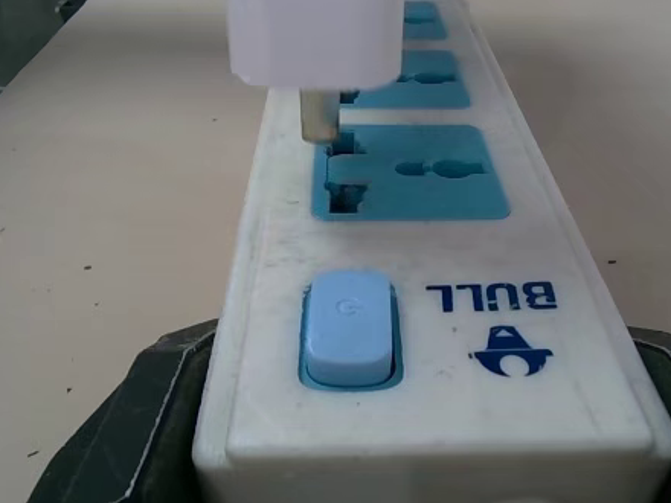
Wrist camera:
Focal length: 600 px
[request] At which pixel can you see the switch, and how far away, in inches?
[reply] column 348, row 326, 2.8 inches
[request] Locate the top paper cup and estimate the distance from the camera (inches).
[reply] top paper cup not found
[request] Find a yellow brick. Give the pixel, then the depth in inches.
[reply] no yellow brick in this image
[request] Is there a can in this image? (Y/N)
[reply] N
